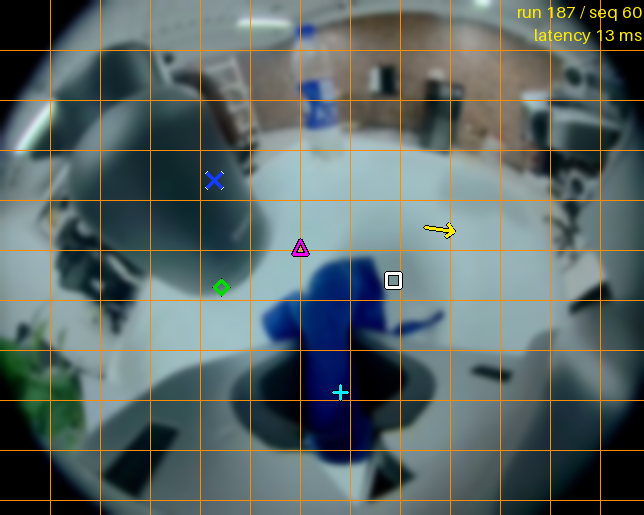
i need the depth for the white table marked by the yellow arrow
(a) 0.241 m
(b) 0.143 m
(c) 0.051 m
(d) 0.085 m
b

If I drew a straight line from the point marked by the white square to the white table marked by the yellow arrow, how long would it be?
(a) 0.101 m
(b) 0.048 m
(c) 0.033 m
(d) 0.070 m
a

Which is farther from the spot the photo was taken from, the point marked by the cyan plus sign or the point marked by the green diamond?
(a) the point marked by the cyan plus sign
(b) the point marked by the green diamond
b

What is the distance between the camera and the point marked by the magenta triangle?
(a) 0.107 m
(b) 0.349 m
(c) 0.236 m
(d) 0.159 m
d

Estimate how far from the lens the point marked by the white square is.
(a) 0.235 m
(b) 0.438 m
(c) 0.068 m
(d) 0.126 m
d

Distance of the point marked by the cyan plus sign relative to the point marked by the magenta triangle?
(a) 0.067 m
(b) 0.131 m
b

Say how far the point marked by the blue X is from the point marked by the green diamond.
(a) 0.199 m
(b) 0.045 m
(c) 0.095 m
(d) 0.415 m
c

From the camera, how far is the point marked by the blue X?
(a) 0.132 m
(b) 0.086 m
b

